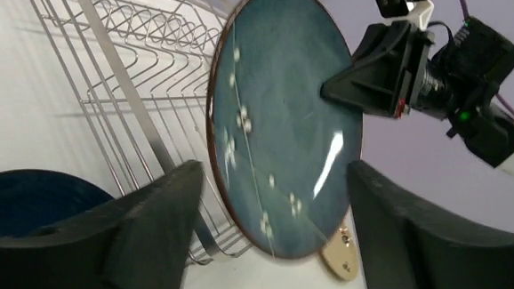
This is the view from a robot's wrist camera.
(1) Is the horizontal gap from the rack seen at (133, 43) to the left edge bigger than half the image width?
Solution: No.
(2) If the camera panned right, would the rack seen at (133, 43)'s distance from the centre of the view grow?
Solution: Yes.
